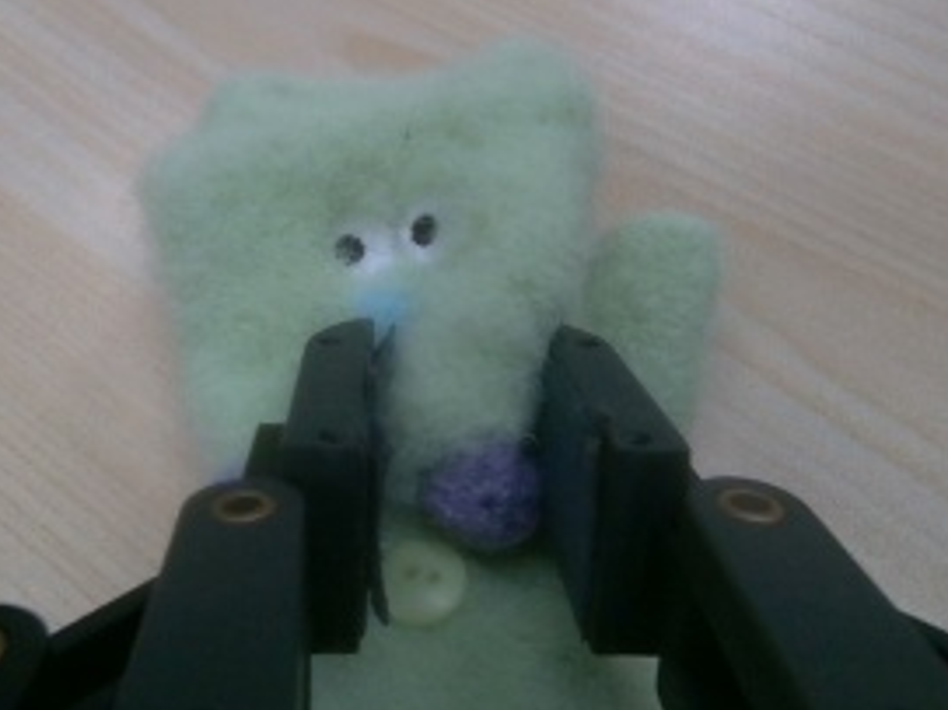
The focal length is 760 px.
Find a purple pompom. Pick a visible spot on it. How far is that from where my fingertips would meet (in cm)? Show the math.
Where the fingertips would meet: pixel (440, 376), depth ≈ 11.2 cm
Purple pompom: pixel (480, 491), depth ≈ 8.1 cm
Ahead = object depth − fingertip depth = 8.1 − 11.2 = -3.1 cm
Right of the fingertips ≈ 0.2 cm
Down from the fingertips ≈ 1.0 cm
Straight-line distance = √(ahead² + right² + down²) = √((-3.1)² + 0.2² + 1.0²) = 3.3 cm
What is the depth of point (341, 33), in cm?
15.3
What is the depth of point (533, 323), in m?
0.09
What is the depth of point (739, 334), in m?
0.12
